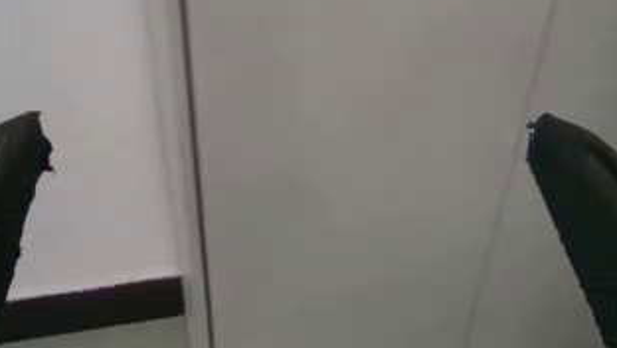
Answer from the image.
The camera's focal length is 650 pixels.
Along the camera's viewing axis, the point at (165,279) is 76.3 centimeters out.
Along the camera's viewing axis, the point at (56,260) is 71.2 centimeters out.
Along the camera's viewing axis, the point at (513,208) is 50.9 centimeters out.
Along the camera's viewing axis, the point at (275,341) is 52.0 centimeters out.
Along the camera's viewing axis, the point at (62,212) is 67.9 centimeters out.
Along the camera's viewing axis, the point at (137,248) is 73.5 centimeters out.
